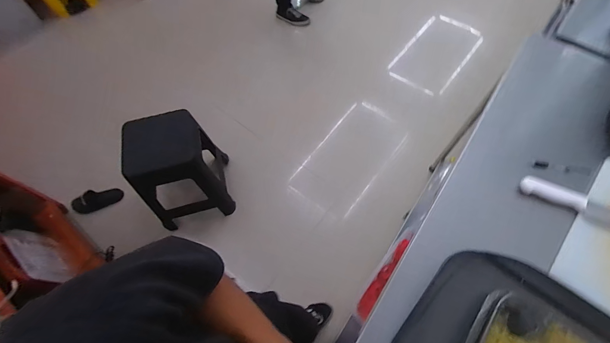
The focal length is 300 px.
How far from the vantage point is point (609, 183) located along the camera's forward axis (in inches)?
26.22

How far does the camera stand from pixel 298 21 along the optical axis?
7.690ft

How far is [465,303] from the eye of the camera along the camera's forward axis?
547 mm

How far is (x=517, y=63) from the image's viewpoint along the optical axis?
985 millimetres

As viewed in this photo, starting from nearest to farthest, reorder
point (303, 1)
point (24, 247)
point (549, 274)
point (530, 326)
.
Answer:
point (530, 326) < point (549, 274) < point (24, 247) < point (303, 1)

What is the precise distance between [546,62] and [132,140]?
4.734ft

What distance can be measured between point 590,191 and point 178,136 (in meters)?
1.269

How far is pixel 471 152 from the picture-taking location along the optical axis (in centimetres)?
71.6

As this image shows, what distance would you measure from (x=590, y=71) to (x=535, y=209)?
1.834 ft

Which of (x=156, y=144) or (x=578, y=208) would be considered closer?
(x=578, y=208)

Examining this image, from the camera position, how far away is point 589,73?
34.66 inches

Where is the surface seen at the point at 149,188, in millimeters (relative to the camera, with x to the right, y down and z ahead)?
(-613, 69, 1165)

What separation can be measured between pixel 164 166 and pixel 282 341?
940 millimetres

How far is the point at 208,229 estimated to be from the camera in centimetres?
148.2

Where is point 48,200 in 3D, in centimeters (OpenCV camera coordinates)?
(-104.2, 11.7, 120.1)

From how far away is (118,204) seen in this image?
1489 mm

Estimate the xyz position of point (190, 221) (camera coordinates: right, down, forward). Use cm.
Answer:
(-54.8, 23.8, 141.5)

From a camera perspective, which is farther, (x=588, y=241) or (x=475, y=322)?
(x=588, y=241)

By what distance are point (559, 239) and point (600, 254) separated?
0.241ft

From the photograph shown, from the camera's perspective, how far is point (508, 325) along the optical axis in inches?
20.01

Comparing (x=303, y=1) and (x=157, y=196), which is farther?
(x=303, y=1)

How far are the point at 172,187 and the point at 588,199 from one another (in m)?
1.286

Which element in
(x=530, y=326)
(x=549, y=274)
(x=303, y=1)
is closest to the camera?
(x=530, y=326)
